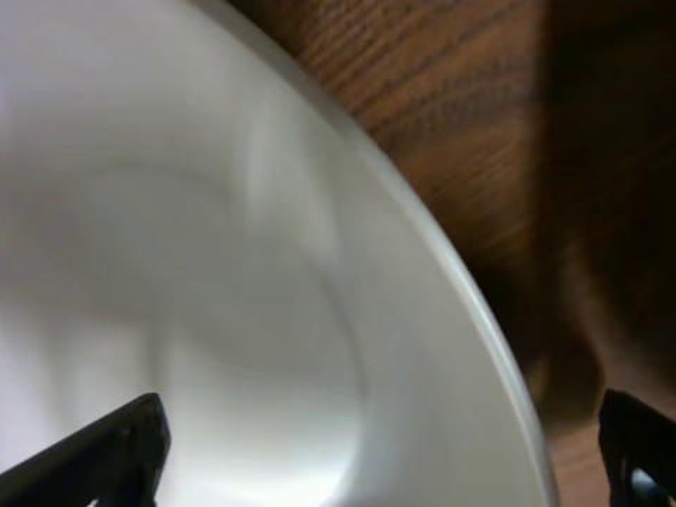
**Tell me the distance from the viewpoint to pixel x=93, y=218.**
About 11.9 cm

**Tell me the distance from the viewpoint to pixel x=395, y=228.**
About 9.3 cm

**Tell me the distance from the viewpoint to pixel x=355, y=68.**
About 9.5 cm

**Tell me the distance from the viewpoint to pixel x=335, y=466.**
About 12.0 cm

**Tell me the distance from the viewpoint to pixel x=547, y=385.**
About 10.0 cm

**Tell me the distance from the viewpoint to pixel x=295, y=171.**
About 9.7 cm

